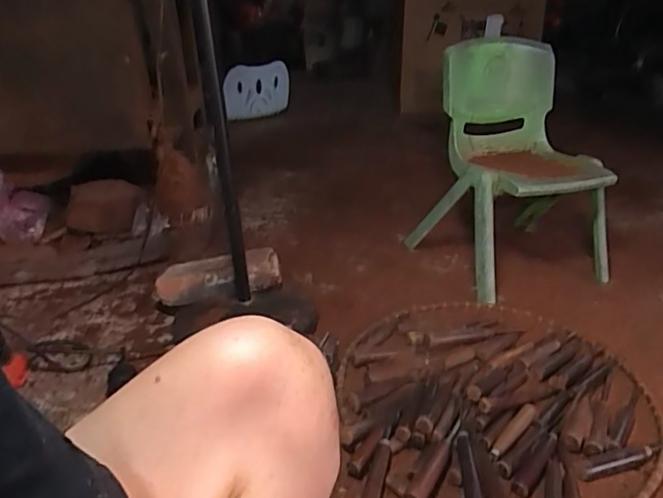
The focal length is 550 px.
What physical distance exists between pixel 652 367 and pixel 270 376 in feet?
2.990

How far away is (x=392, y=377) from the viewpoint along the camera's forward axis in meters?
0.912

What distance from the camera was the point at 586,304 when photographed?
1169 millimetres

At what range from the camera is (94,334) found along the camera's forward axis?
1126mm

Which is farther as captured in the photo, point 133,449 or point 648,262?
point 648,262

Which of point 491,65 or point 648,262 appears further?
point 648,262

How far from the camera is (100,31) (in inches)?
52.47

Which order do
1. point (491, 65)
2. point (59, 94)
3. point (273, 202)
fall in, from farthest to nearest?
point (273, 202) → point (59, 94) → point (491, 65)

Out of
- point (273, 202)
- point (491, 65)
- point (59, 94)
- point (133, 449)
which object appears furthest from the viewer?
point (273, 202)

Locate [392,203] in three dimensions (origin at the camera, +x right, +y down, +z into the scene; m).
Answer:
(0.180, -0.133, 1.592)

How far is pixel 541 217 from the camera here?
1.542 m

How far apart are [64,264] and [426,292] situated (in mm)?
882

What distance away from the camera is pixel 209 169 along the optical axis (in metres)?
1.749

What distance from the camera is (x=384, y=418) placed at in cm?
83.0

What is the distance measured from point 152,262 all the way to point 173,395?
110.0cm

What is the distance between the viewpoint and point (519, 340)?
40.35 inches

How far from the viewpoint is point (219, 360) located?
0.352 metres

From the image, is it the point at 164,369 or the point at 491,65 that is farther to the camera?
the point at 491,65

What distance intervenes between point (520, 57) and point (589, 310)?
0.593 m

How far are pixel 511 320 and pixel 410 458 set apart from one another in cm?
41.0

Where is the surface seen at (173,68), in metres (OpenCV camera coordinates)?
(-0.432, -0.496, 1.531)

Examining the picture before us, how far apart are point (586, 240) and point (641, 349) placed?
51.8 centimetres

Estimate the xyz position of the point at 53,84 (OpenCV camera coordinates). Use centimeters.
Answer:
(-67.9, -40.4, 138.5)
